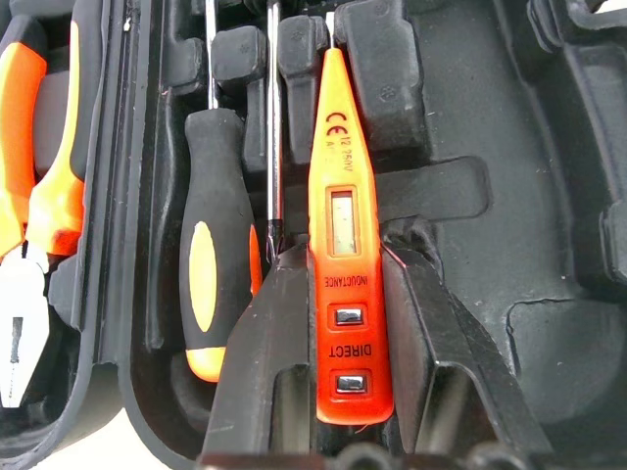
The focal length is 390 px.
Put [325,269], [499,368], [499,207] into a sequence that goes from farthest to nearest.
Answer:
[499,207], [325,269], [499,368]

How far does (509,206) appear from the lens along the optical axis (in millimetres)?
110

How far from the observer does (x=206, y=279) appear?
106mm

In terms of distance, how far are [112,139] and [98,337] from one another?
6.2 cm

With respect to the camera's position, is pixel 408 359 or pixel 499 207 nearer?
pixel 408 359

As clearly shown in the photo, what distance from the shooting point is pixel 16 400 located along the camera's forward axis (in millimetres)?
116

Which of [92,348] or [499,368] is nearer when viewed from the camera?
[499,368]

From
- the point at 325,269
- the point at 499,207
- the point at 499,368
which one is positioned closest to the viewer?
the point at 499,368

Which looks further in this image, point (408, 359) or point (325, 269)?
point (325, 269)

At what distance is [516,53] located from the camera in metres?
0.117

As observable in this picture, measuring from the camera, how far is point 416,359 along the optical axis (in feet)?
0.210

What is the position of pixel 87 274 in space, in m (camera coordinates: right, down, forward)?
(-0.068, 0.011, 0.115)

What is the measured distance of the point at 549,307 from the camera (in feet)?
0.340

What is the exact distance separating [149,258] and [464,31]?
12.4cm

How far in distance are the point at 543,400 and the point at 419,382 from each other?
60mm

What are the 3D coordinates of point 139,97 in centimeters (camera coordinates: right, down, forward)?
(-5.6, -4.5, 12.4)

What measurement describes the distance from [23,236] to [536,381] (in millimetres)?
165

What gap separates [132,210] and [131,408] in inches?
2.20

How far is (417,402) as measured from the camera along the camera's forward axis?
0.064 m

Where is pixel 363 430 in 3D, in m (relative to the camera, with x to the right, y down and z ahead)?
(0.013, 0.048, 0.095)

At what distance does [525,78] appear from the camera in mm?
116

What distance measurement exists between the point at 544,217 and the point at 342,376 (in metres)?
0.073

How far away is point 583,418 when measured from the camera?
94 millimetres
